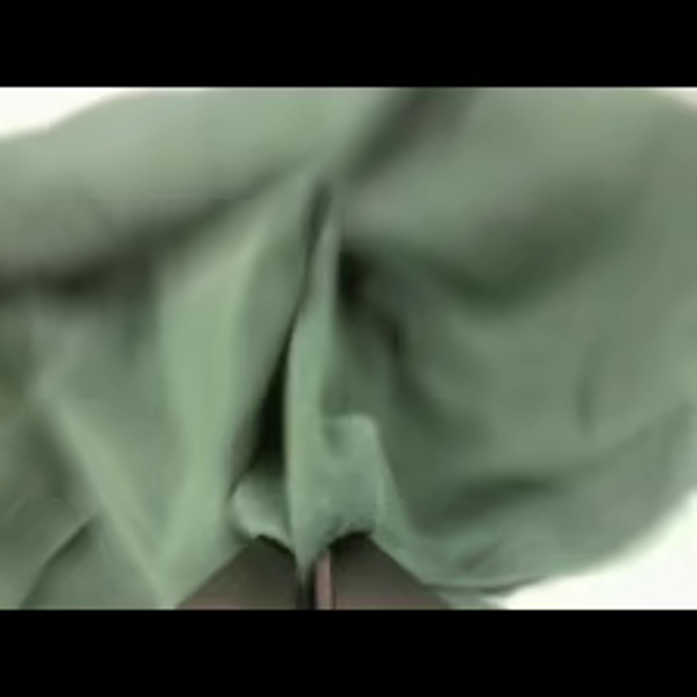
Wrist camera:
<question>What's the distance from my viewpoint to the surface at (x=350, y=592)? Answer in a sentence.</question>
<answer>Judging by eye, the surface at (x=350, y=592) is 5.5 inches from the camera.</answer>
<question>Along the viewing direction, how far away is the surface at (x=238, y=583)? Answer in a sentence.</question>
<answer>Seen from the camera, the surface at (x=238, y=583) lies at a depth of 5.6 inches.</answer>
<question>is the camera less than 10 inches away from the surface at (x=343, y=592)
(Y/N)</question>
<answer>Y.</answer>
